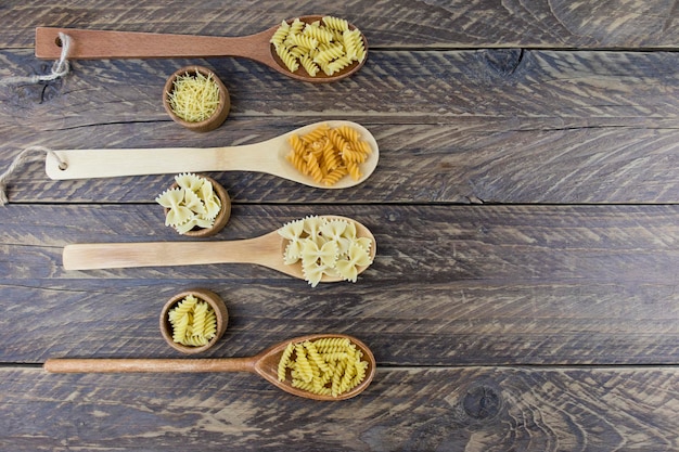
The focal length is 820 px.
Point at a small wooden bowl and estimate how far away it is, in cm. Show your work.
Pixel: (203, 297)
Endpoints: (162, 334), (225, 305)
Size in the image = sqrt((225 - 162)**2 + (334 - 305)**2) = 69 px
True size ~ 6.1 cm
Distance = focal length * true size / size in the image = 820 * 6.1 / 69 = 72.5 cm
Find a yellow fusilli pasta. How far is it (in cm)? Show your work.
Pixel: (319, 46)
Endpoints: (271, 43), (364, 47)
Size in the image = sqrt((364 - 271)**2 + (47 - 43)**2) = 93 px
True size ~ 8.3 cm
Distance = focal length * true size / size in the image = 820 * 8.3 / 93 = 73.2 cm
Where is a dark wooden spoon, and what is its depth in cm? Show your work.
Pixel: (176, 48)
Endpoints: (36, 41), (364, 61)
Size in the image = sqrt((364 - 36)**2 + (61 - 41)**2) = 329 px
True size ~ 30.1 cm
Distance = focal length * true size / size in the image = 820 * 30.1 / 329 = 75.0 cm
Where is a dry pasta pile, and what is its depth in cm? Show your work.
Pixel: (325, 248)
Endpoints: (278, 232), (371, 259)
Size in the image = sqrt((371 - 278)**2 + (259 - 232)**2) = 97 px
True size ~ 8.5 cm
Distance = focal length * true size / size in the image = 820 * 8.5 / 97 = 71.9 cm
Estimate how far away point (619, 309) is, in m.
0.742
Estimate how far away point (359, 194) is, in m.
0.745
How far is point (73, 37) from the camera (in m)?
0.747
